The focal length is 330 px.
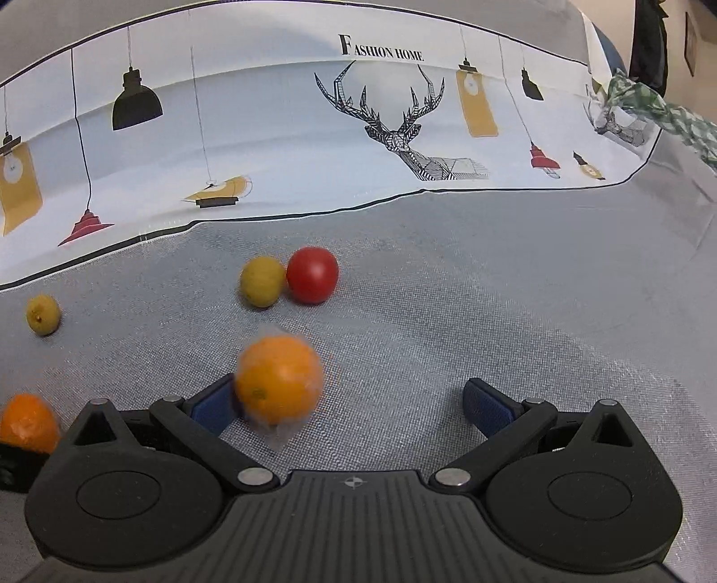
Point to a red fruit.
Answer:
(312,275)

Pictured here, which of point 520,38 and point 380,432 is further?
point 520,38

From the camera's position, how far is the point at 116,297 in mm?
172

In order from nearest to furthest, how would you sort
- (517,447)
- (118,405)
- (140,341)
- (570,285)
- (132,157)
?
(517,447) → (118,405) → (140,341) → (570,285) → (132,157)

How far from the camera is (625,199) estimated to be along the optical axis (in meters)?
0.401

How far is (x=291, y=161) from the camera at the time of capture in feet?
1.031

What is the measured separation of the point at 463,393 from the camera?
136 mm

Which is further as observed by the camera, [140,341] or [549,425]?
[140,341]

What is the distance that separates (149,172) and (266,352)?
0.285m

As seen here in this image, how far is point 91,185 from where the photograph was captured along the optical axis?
255 mm

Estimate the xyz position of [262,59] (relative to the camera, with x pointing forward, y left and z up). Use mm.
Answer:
(278, 98, 255)

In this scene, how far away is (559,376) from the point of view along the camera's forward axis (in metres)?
0.146

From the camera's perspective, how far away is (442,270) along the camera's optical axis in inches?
8.24

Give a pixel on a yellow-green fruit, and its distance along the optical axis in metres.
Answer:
(262, 281), 0.174 metres

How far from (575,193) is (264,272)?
17.39 inches

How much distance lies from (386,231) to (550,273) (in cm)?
12.8

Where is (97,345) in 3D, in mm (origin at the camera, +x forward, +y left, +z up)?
(143, 142, -25)

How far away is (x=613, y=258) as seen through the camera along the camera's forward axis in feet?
0.818

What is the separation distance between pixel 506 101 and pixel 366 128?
0.874 ft
